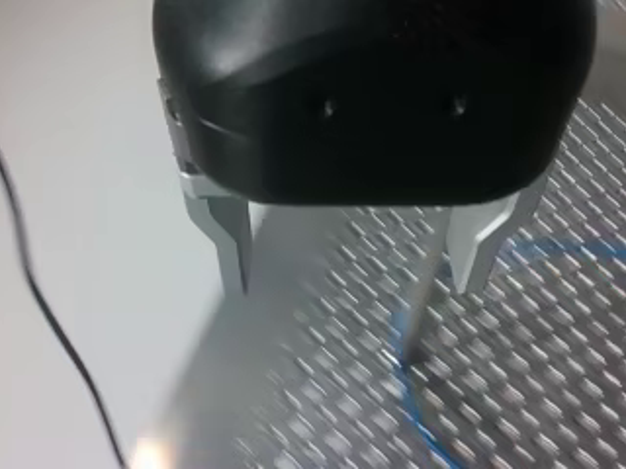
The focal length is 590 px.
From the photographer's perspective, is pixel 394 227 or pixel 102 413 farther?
pixel 394 227

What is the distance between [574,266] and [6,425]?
13.39 inches

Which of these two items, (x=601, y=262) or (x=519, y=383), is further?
(x=601, y=262)

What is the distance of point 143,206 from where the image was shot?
38.9cm

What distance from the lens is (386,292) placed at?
35.9cm

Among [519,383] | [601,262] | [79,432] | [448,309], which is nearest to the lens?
[79,432]

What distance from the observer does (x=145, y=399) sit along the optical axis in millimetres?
316

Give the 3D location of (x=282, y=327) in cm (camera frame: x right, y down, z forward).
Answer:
(-1.8, 5.4, 34.3)

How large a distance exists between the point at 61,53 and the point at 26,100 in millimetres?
54

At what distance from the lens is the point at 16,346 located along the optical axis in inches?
13.03

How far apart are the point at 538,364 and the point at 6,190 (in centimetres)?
34.8

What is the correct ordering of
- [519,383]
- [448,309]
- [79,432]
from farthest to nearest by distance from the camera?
[448,309] > [519,383] > [79,432]

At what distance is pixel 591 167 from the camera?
42.4 centimetres

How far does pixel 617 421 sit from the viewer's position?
320 mm

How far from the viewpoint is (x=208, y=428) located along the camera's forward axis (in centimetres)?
30.8

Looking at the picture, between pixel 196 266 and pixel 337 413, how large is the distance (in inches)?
4.87

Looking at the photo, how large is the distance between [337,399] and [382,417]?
2.6cm

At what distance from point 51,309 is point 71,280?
0.021 meters

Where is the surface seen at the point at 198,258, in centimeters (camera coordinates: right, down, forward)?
(-7.1, 1.5, 36.7)

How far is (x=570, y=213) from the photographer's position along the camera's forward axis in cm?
39.9

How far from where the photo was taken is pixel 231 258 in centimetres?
15.3

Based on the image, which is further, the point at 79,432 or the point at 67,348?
the point at 67,348

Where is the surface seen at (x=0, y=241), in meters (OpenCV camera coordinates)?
(-0.194, 0.004, 0.369)
